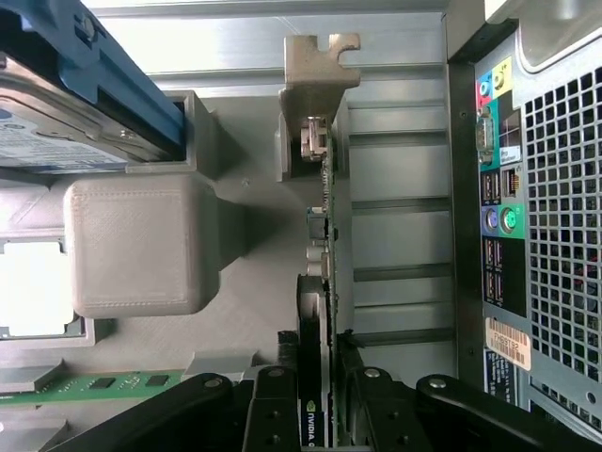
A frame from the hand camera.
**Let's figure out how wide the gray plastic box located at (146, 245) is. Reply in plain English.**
The gray plastic box located at (146, 245) is roughly 0.030 m across.

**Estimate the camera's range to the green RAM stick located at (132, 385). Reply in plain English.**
The depth of the green RAM stick located at (132, 385) is 0.199 m.

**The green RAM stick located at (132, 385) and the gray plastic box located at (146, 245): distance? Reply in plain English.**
As the crow flies, the green RAM stick located at (132, 385) to the gray plastic box located at (146, 245) is 0.161 m.

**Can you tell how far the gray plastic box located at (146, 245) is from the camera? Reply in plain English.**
Along the camera's viewing axis, the gray plastic box located at (146, 245) is 0.073 m out.

